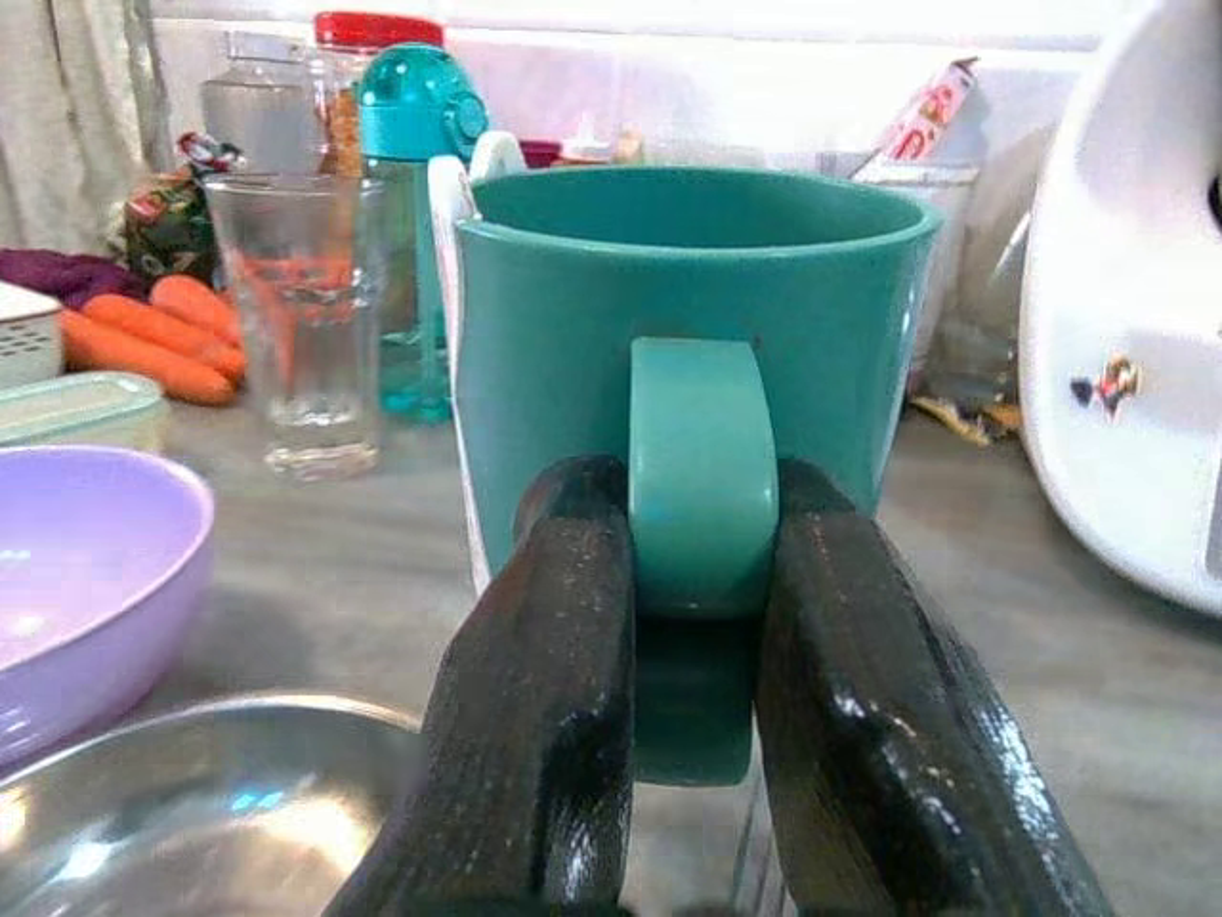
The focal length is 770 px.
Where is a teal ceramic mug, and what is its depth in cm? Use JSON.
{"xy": [701, 325], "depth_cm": 9.7}
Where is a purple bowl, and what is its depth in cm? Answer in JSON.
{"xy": [104, 526], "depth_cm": 27.8}
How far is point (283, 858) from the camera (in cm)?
19.6
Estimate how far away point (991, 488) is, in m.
0.447
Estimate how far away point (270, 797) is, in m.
0.205
